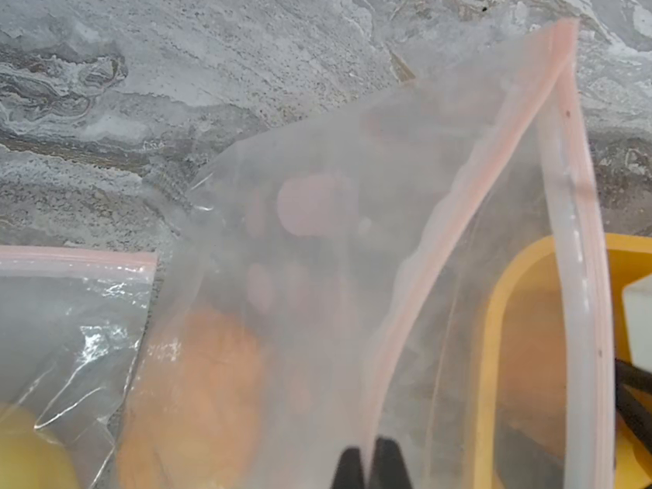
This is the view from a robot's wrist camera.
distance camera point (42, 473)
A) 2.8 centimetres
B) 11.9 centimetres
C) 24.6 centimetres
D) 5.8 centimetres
C
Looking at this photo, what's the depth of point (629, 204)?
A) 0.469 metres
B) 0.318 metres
B
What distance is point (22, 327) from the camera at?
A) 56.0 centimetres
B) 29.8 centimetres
B
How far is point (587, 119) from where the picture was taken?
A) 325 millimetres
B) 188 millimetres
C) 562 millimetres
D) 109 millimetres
A
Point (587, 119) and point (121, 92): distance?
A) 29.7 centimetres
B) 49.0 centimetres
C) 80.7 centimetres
A
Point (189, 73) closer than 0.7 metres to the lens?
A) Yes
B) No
A
